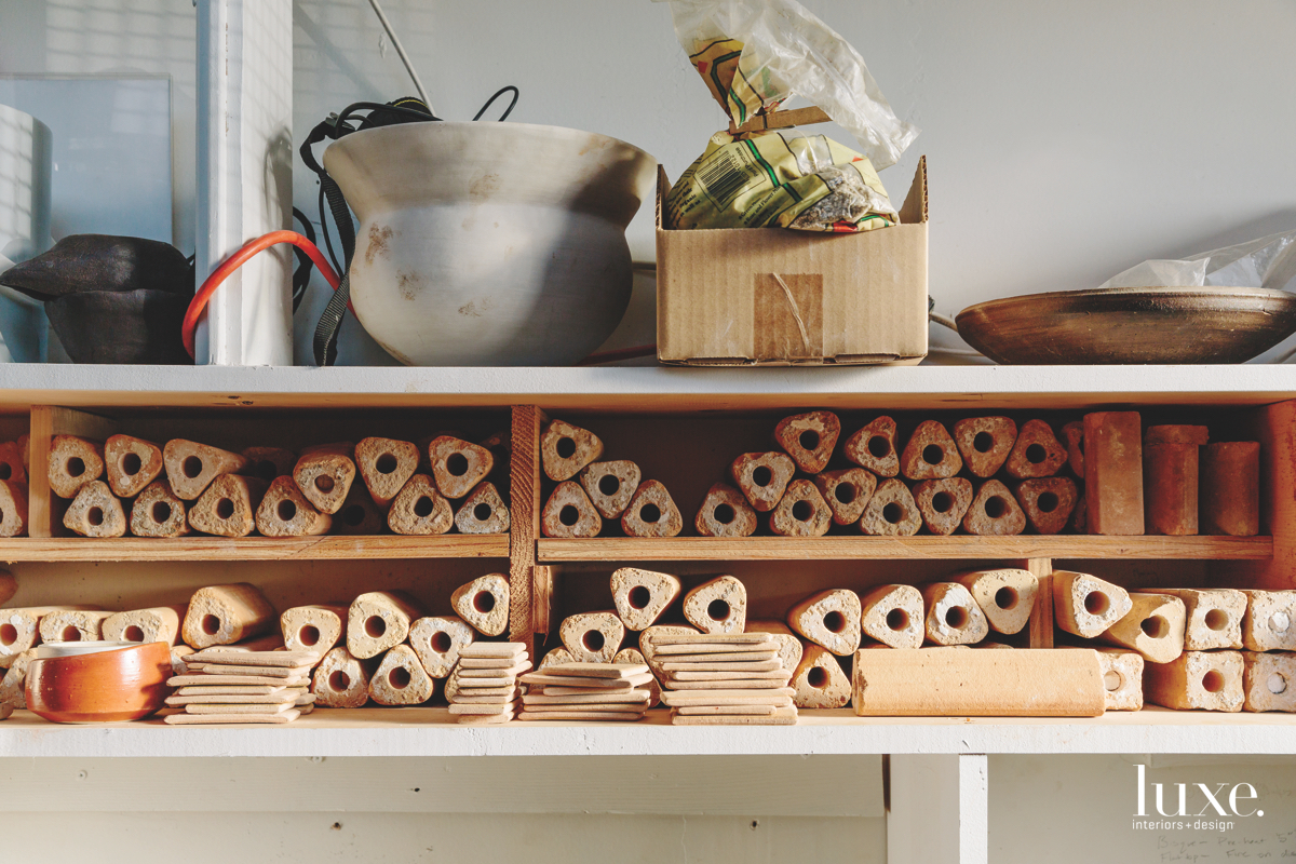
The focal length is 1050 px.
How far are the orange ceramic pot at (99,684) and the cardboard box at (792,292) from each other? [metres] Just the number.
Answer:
0.641
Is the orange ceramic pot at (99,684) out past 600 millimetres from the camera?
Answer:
Yes.
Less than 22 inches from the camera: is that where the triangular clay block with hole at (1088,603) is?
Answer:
No.
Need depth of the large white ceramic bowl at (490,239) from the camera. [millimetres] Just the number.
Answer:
902
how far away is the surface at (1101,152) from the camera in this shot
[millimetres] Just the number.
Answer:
1112
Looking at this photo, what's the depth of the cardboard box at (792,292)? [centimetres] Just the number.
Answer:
83.0
